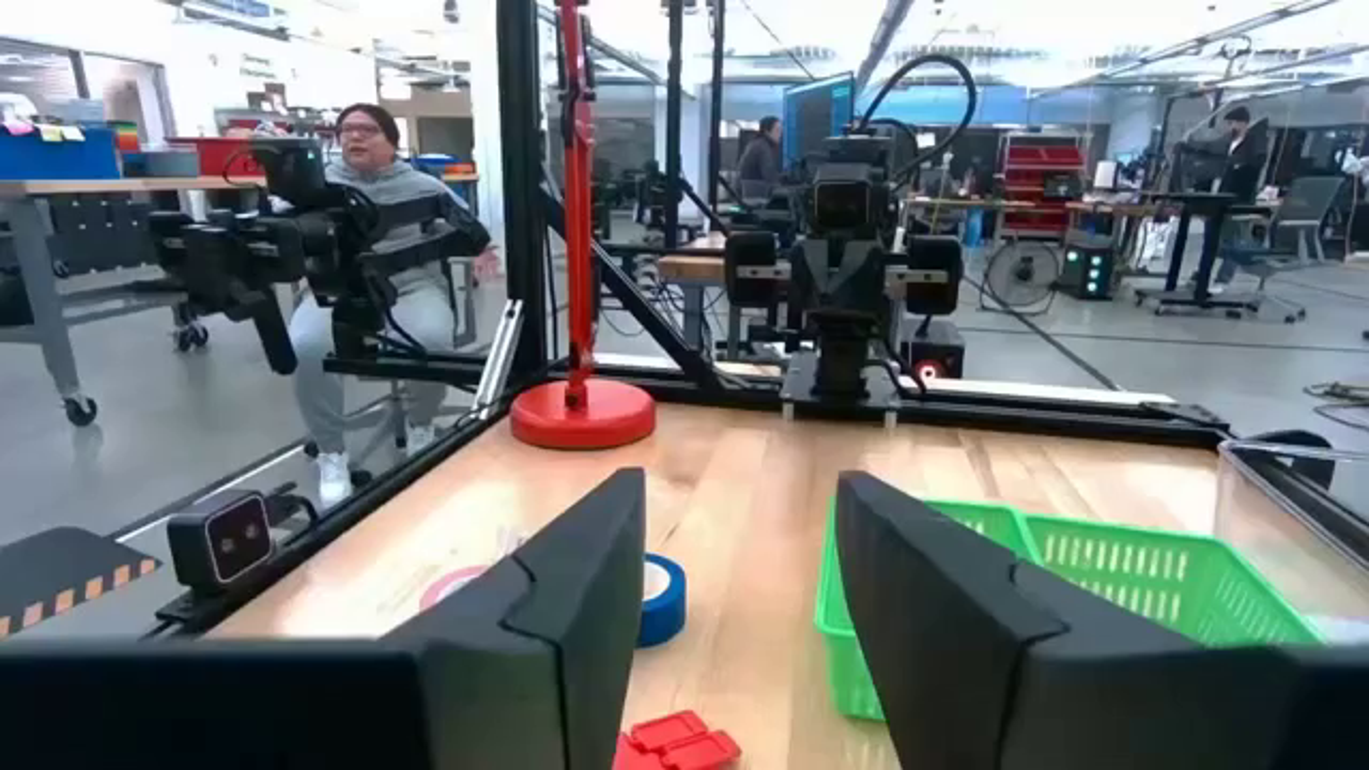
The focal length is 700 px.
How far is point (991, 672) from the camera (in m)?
0.06
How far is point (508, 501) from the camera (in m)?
0.55
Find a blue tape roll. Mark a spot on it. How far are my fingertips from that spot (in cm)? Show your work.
Where the fingertips would meet: at (750, 504), depth ≈ 10.9 cm
Blue tape roll: at (664, 597), depth ≈ 39.1 cm
Ahead = object depth - fingertip depth = 39.1 - 10.9 = 28.2 cm
Right of the fingertips ≈ -2.1 cm
Down from the fingertips ≈ 10.1 cm
Distance = sqrt(ahead^2 + right^2 + down^2) = sqrt(28.2^2 + (-2.1)^2 + 10.1^2) = 30.0 cm
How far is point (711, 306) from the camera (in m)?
2.15
